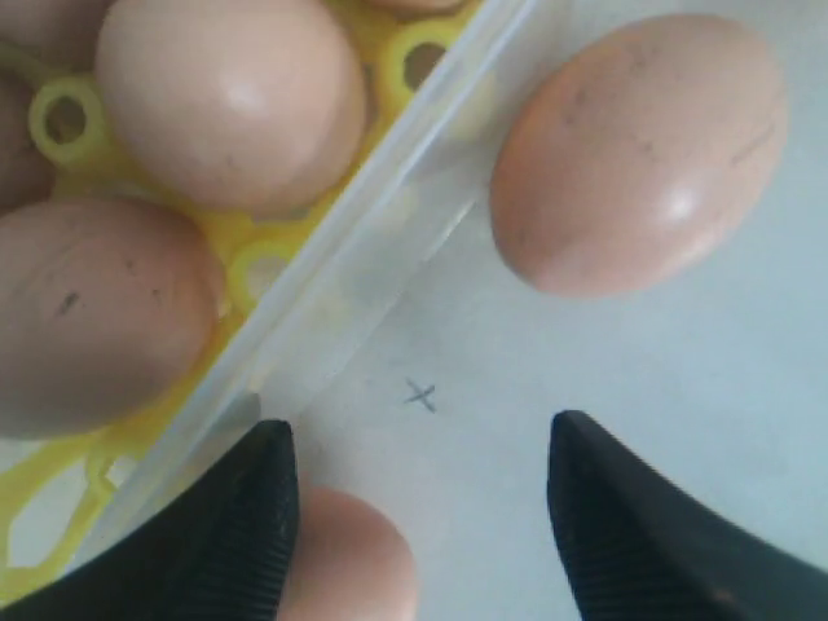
**Please estimate the fingertips' distance from the brown egg at (639,155). Give it in millimetres.**
67 mm

